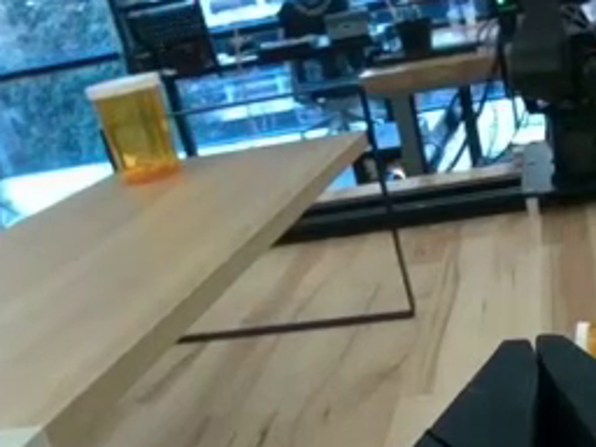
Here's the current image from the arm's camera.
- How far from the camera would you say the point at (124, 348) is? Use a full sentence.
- The distance between the lens and the point at (124, 348) is 0.264 meters.
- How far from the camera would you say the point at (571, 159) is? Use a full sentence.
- The distance between the lens and the point at (571, 159) is 0.712 meters.
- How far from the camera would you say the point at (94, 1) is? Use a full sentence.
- The distance between the lens and the point at (94, 1) is 4.727 meters.
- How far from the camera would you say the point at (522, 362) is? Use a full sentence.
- The distance between the lens and the point at (522, 362) is 0.091 meters.
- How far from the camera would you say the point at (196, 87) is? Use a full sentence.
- The distance between the lens and the point at (196, 87) is 4.490 meters.
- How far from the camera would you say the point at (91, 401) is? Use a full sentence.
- The distance between the lens and the point at (91, 401) is 0.240 meters.
